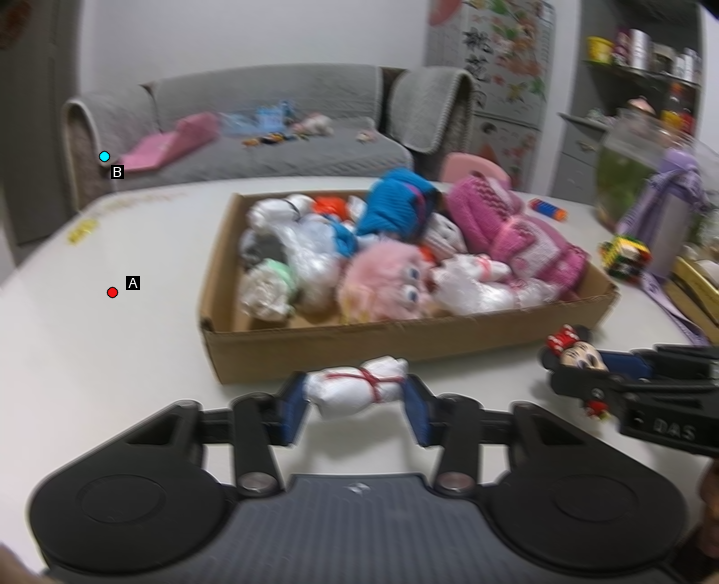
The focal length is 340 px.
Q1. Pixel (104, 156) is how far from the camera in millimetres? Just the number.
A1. 897

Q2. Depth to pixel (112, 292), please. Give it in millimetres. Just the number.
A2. 263

